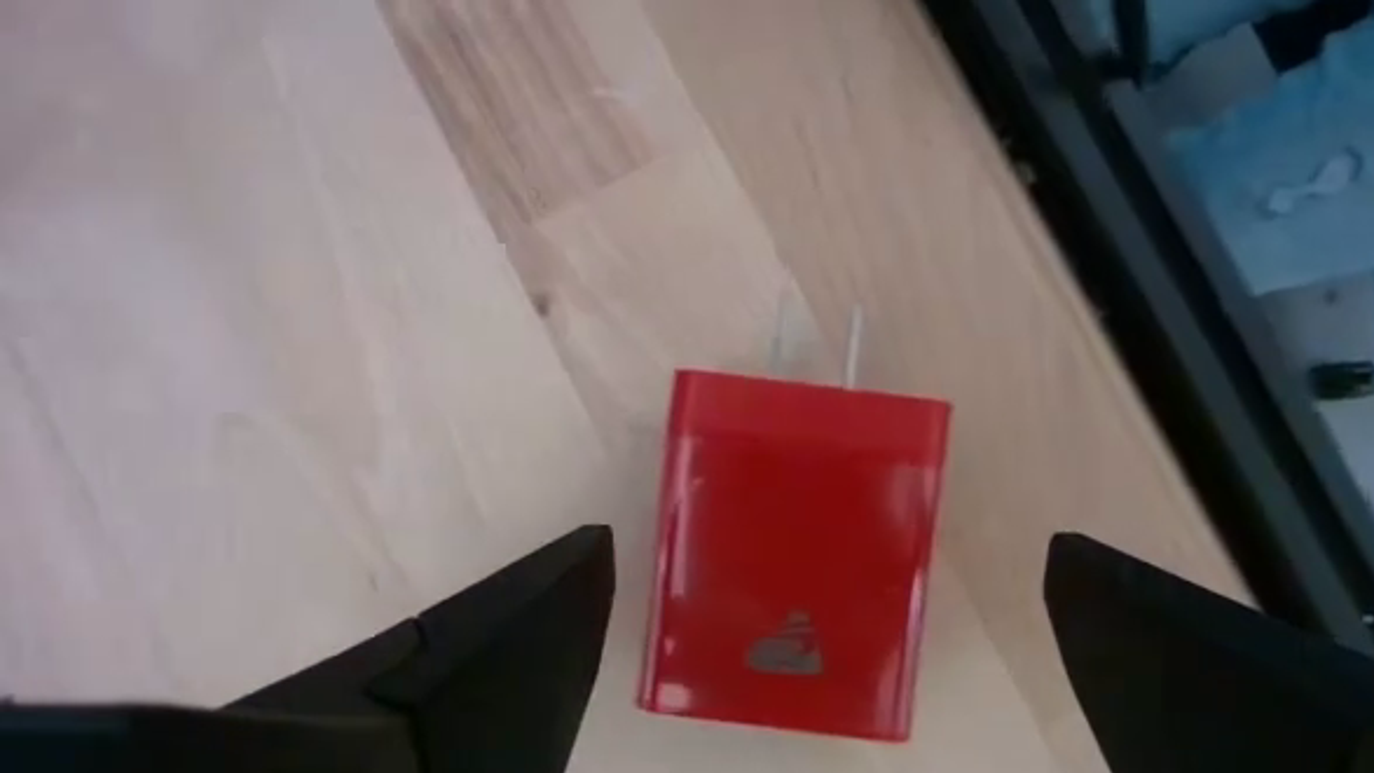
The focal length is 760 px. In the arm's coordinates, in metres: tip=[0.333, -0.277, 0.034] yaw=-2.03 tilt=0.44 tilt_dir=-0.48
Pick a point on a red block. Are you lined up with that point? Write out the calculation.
Red block: pixel (792, 556)
Going straight down, the gripper lands at: (819, 556)
Error right in the picture: about -0.004 m
Error up in the picture: about 0.000 m
Picture right, in the arm's axes = (cos(yaw), sin(yaw)) = (cos(-2.03), sin(-2.03)) = (-0.443, -0.896)
Picture up, in the arm's axes = (-sin(yaw), cos(yaw)) = (0.896, -0.443)
Move = error right * picture right + error up * picture up = -0.004 * (-0.443, -0.896) + 0.000 * (0.896, -0.443) = (0.002, 0.004) m
Goal = tip + move = (0.333, -0.277) + (0.002, 0.004) = (0.335, -0.273) m
Length of the move = sqrt(0.002^2 + 0.004^2) = 0.004 m
Lined up (within 0.02 m)? 0.004 < 0.02, so yes
